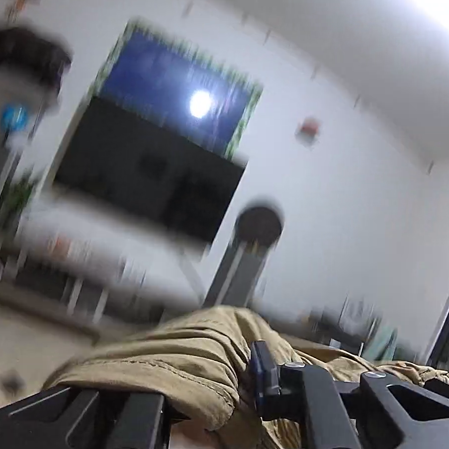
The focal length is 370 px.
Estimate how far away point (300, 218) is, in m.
2.82
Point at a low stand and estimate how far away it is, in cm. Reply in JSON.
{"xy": [59, 279], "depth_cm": 216.8}
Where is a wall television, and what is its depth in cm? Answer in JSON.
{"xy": [154, 180], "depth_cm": 237.5}
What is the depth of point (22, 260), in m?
2.05
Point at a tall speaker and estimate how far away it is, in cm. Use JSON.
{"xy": [248, 254], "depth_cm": 265.1}
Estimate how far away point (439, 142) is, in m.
3.12
